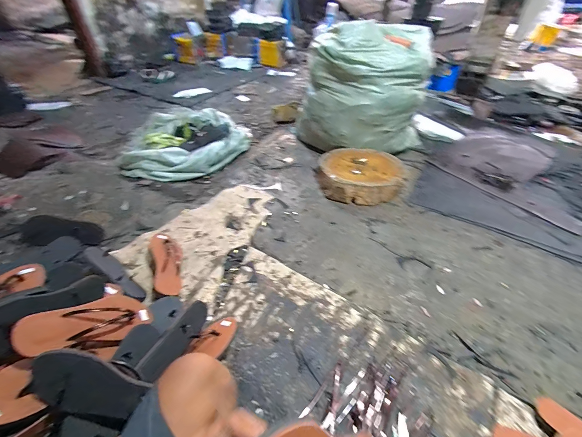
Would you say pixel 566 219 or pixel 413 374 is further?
pixel 566 219

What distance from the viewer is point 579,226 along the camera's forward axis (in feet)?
3.509

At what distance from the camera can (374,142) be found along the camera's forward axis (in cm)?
137.1

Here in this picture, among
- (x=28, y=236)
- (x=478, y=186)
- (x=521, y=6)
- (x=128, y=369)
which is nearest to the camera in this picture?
(x=128, y=369)

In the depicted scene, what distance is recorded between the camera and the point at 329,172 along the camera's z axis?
122.3cm

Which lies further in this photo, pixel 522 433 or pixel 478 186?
pixel 478 186

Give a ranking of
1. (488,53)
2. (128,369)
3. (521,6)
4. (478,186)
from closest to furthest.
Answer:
(128,369)
(478,186)
(521,6)
(488,53)

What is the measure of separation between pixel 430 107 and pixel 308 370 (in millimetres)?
1823

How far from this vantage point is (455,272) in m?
0.906

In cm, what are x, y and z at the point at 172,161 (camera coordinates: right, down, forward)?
(-53.0, -25.5, 127.7)

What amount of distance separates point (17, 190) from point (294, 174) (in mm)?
1108

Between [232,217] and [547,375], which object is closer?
[547,375]

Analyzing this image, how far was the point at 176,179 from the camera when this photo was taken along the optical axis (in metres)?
1.286

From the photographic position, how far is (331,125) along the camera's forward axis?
138.5cm

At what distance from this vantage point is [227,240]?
0.962m

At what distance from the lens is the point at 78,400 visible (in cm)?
47.5

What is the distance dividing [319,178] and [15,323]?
3.399 ft

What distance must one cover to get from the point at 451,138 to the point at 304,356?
1.479 meters

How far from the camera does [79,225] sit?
90.6 centimetres

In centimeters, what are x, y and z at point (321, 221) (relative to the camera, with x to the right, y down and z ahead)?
(11.7, 1.3, 107.5)

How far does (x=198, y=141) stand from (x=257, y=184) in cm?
40.0

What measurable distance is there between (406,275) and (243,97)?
190.4cm

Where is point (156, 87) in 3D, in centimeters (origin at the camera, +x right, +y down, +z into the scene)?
(-112.8, -110.1, 240.4)
